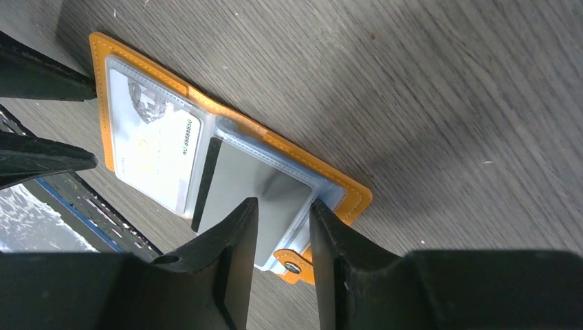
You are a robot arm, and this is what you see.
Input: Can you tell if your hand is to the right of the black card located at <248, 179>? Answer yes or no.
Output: Yes.
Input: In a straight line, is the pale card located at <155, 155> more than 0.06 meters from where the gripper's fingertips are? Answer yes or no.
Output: Yes.
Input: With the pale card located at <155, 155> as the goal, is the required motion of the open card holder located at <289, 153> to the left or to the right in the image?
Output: Left.
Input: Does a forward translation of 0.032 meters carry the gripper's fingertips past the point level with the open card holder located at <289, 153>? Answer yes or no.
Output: Yes.
